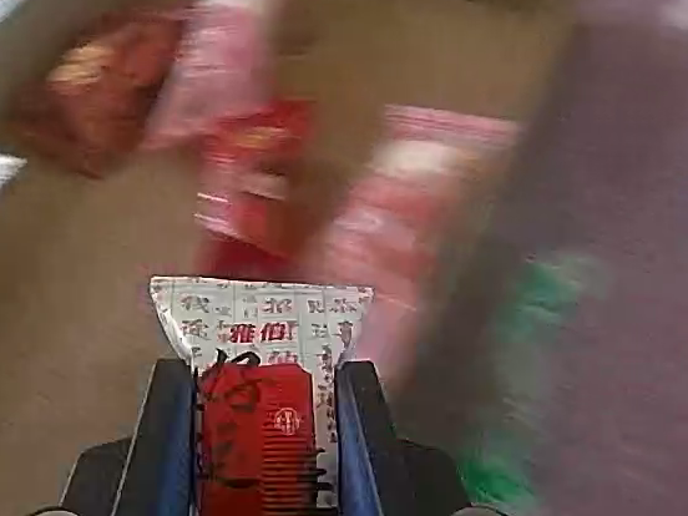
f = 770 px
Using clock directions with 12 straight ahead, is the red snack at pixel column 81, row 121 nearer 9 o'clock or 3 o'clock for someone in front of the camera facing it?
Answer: 3 o'clock.
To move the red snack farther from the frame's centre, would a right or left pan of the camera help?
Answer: Right.
